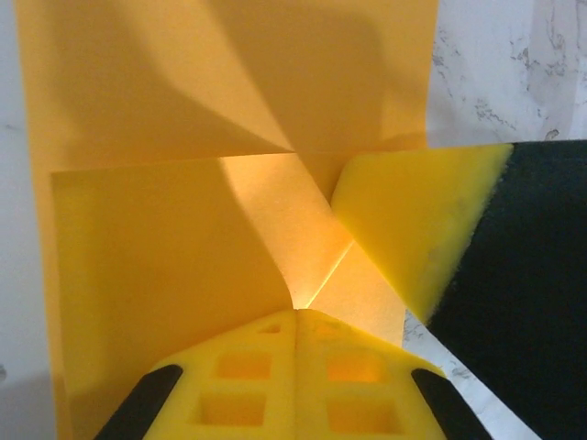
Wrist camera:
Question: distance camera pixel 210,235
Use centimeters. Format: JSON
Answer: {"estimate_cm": 7.6}

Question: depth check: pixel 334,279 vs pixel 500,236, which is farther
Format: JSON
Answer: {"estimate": "pixel 334,279"}

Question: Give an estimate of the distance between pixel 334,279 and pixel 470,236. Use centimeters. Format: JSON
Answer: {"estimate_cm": 4.3}

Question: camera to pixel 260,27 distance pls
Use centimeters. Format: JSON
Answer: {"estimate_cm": 7.4}

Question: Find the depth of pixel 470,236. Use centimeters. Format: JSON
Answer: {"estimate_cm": 6.2}

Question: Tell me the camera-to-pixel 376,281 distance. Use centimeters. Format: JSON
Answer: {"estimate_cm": 10.9}

